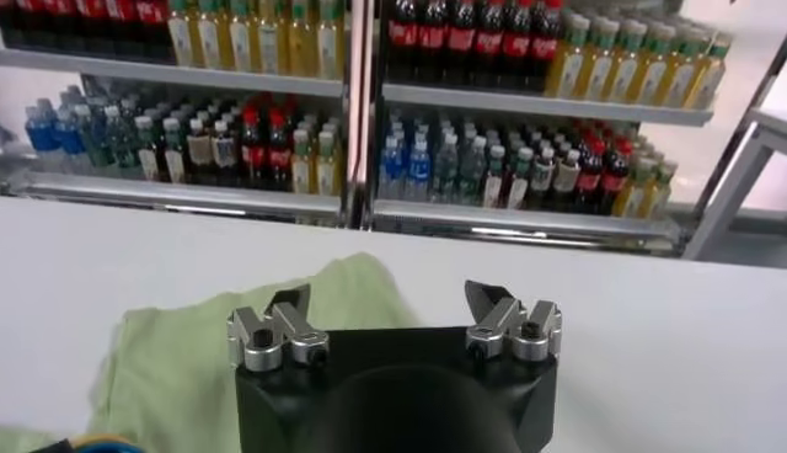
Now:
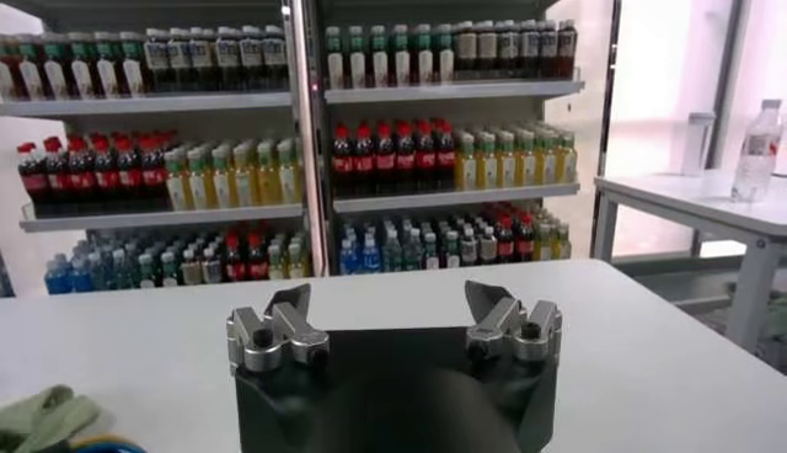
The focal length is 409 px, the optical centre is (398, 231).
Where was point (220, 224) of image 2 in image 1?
[238, 92]
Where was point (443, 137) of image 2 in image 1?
[546, 15]
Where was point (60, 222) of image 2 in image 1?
[37, 57]
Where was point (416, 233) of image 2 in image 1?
[481, 143]
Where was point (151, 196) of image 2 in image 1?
[147, 39]
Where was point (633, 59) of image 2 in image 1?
out of view
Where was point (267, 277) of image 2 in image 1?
[289, 172]
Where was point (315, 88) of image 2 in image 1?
out of view
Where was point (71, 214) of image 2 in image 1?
[50, 49]
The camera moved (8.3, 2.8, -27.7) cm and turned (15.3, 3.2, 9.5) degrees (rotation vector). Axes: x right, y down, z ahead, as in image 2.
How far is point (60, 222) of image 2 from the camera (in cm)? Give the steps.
Match in image 1: (37, 57)
Lens distortion: small
With the camera's turn undone = (37, 57) rotated by (-15.3, -3.2, -9.5) degrees = (1, 231)
Parallax in x = 1 - 60 = -59 px
Pixels from centre = 1 - 398 = -397 px
Depth = (focal length * move right - pixels from centre * move ahead) / parallax = (409 * 8.3 - (-397) * (-27.7)) / (-59) = (3394.7 - 10996.9) / (-59) = -7602.2 / (-59) = 128.9 cm
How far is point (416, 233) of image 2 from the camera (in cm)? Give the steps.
Match in image 1: (481, 143)
Lens distortion: small
With the camera's turn undone = (481, 143) rotated by (-15.3, -3.2, -9.5) degrees = (450, 243)
Parallax in x = 450 - 416 = 34 px
Pixels from centre = 450 - 398 = 52 px
Depth = (focal length * move right - pixels from centre * move ahead) / parallax = (409 * 8.3 - 52 * (-27.7)) / 34 = (3394.7 - (-1440.4)) / 34 = 4835.1 / 34 = 142.2 cm
